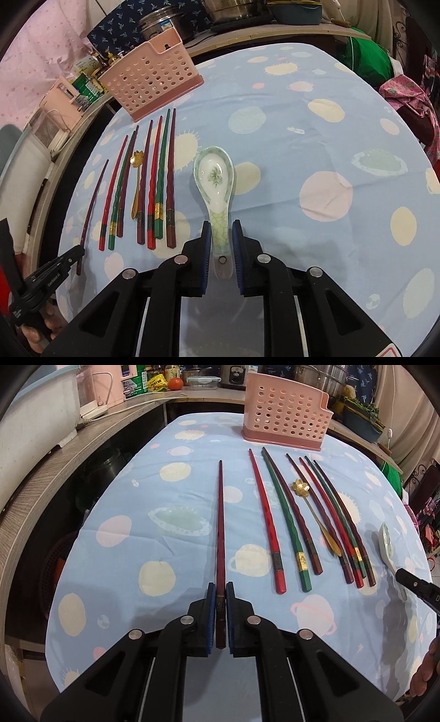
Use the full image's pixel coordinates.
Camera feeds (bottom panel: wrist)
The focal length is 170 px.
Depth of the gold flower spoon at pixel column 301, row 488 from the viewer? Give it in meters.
About 0.204 meters from the camera.
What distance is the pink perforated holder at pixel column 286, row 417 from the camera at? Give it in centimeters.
Its depth is about 23.9 centimeters.
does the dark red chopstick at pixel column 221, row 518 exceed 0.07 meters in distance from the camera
yep
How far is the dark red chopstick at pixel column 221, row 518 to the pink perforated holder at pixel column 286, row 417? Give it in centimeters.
Close to 25.7 centimeters.
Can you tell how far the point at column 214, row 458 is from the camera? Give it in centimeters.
It's 24.4 centimeters away.
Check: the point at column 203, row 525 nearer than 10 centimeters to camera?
nope
